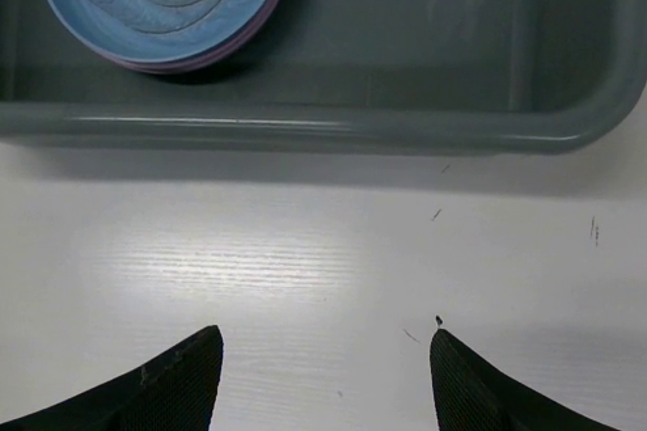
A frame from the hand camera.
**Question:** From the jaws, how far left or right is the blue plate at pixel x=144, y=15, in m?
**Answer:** left: 0.155 meters

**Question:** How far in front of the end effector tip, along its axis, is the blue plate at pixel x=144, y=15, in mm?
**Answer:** roughly 334 millimeters

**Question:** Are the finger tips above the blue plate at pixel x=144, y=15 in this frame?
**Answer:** no

